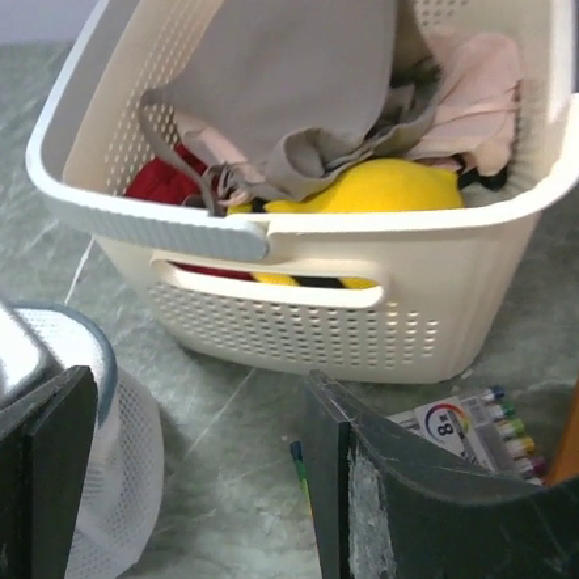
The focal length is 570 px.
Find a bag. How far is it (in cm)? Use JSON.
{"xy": [301, 91], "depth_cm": 37.3}
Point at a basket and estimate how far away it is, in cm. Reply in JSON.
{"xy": [401, 330], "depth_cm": 30.9}
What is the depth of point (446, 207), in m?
0.341
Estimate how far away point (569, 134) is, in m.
0.224
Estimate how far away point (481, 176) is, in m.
0.392
